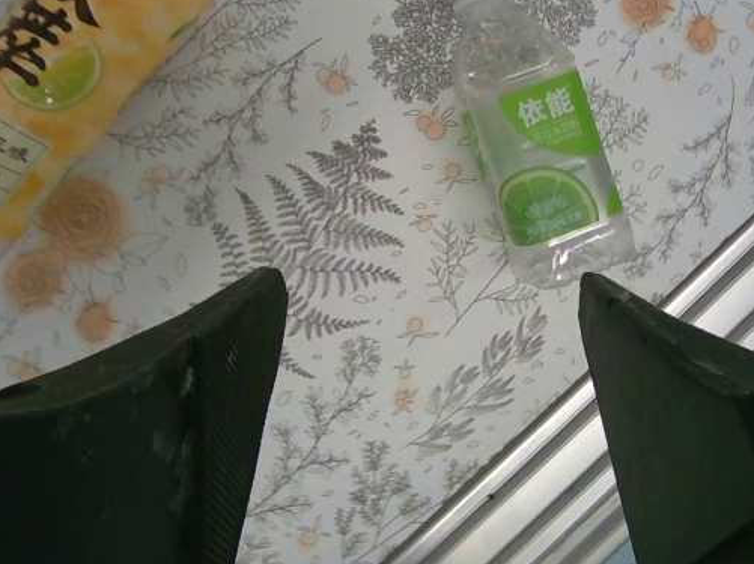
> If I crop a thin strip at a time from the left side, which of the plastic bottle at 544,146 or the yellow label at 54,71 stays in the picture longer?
The plastic bottle.
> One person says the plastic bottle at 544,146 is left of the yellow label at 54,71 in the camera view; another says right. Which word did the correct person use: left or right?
Right.
